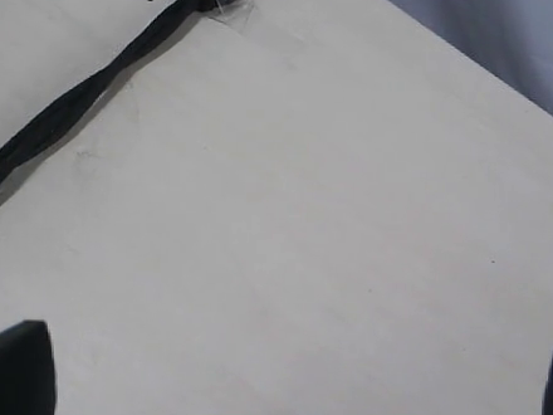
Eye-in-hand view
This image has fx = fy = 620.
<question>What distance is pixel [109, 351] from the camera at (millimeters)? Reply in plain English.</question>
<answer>The range from the camera to pixel [109, 351] is 328 millimeters.</answer>
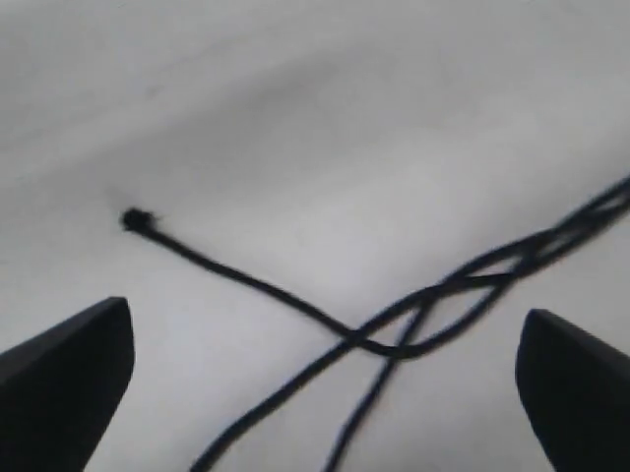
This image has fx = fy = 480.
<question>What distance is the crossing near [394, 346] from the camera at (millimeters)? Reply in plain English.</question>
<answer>The range from the camera to the crossing near [394, 346] is 294 millimeters.</answer>
